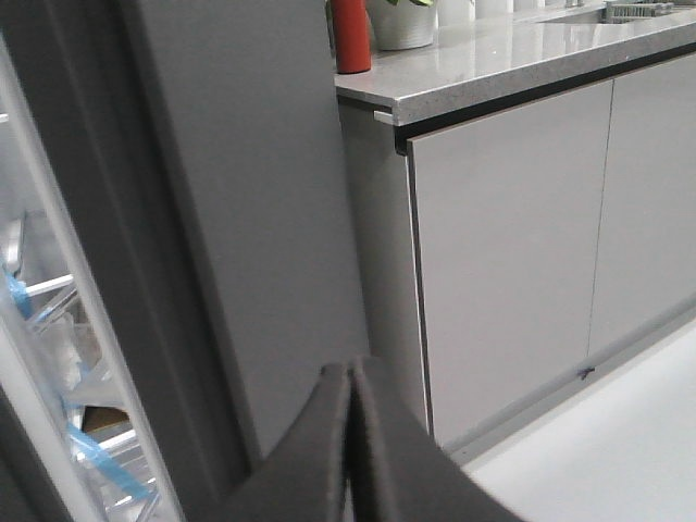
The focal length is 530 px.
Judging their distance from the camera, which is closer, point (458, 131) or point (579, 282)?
point (458, 131)

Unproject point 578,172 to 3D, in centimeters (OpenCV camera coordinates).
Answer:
(46.7, -16.0, 110.8)

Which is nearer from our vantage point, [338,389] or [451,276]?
[338,389]

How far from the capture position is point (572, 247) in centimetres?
118.6

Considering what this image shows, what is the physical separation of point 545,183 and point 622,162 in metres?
0.239

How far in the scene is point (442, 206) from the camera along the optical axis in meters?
0.946

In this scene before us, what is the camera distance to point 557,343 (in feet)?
4.228

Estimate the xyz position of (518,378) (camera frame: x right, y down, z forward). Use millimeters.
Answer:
(390, 304, 1256)

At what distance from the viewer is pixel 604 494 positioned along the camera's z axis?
3.461 ft

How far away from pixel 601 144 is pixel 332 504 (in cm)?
119.9

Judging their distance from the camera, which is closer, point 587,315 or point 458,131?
point 458,131

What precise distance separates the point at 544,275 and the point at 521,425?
360mm

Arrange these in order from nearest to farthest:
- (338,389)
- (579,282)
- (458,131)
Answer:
(338,389) < (458,131) < (579,282)

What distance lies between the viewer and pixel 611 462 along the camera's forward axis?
3.657 feet

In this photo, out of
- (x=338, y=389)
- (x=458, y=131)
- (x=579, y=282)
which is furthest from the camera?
(x=579, y=282)

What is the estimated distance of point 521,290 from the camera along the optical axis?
1144 millimetres

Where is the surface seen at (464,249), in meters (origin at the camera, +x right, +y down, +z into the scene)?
(0.214, 0.000, 1.011)

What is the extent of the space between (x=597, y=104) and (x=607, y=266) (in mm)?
413

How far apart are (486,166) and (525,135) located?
10.3cm

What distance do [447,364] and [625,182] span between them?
0.578m

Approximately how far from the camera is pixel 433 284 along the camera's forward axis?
3.285 feet

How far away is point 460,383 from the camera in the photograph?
1149mm

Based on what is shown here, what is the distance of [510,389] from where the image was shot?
49.44 inches
